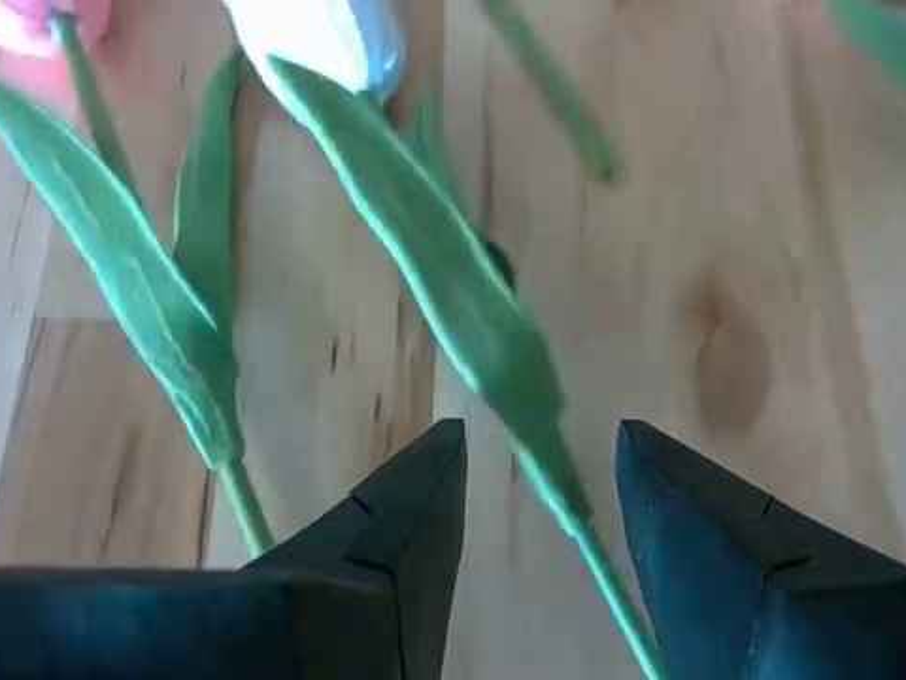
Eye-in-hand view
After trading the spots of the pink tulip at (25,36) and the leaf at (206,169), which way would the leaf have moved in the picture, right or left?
left
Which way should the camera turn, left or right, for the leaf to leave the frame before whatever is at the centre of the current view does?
right
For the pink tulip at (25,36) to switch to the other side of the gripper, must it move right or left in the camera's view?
right
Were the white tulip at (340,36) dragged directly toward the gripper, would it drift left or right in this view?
right
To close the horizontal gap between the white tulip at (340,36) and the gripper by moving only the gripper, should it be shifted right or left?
left
